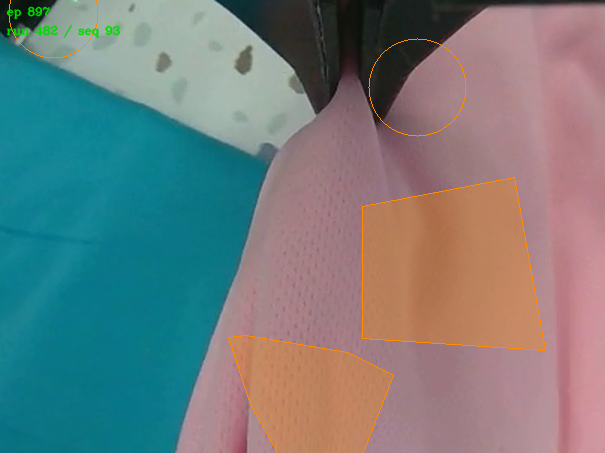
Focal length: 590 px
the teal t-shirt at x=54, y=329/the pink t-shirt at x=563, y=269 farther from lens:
The teal t-shirt
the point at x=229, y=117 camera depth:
10.7 inches
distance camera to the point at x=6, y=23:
13.0 inches
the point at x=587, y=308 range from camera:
7.1 inches
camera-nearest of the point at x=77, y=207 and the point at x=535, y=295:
The point at x=535, y=295
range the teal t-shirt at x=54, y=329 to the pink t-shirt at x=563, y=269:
7.6 inches
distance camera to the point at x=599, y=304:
7.1 inches
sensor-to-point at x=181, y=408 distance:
8.7 inches
